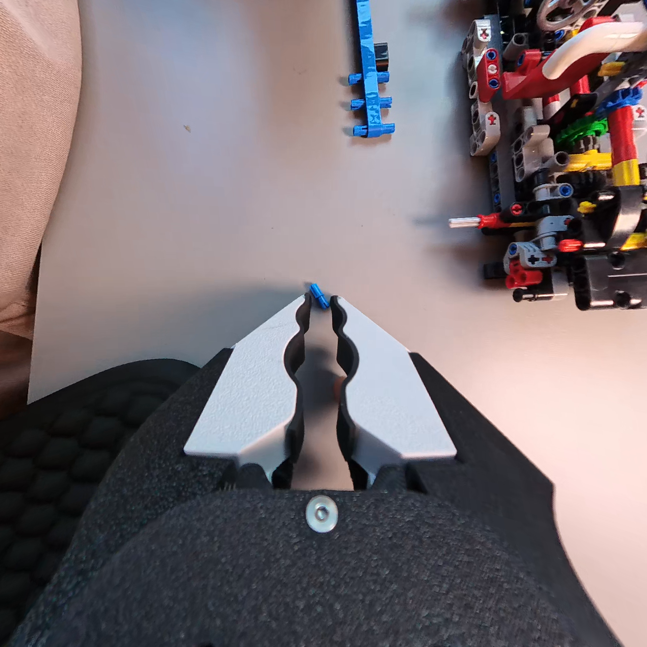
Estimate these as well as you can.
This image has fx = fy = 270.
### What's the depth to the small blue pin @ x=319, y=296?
15.2 cm

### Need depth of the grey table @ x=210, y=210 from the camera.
15.9 cm

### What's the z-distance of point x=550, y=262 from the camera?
13.3 cm

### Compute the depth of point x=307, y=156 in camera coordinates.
16.1 cm

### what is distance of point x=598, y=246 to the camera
11.1 cm

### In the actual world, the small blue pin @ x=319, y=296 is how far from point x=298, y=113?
11.2 cm

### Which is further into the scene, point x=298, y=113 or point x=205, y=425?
point x=298, y=113

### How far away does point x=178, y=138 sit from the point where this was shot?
16.2 cm

